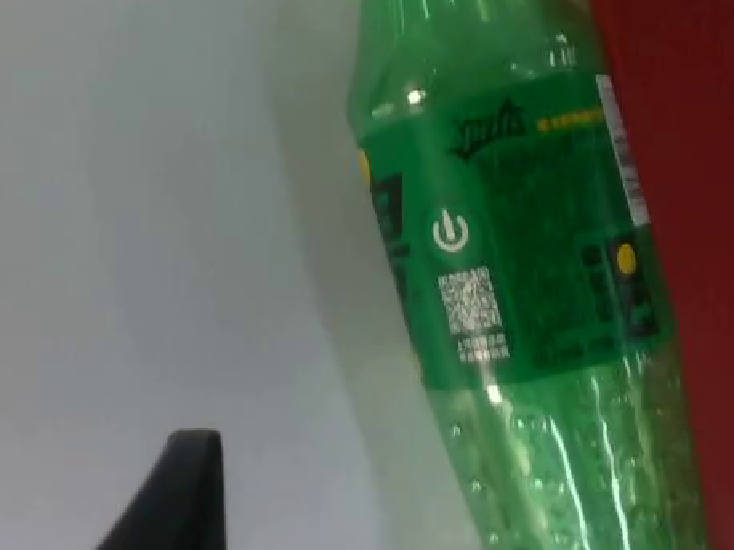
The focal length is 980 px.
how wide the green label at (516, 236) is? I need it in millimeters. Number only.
56
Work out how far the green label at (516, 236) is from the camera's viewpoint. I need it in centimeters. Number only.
20.5
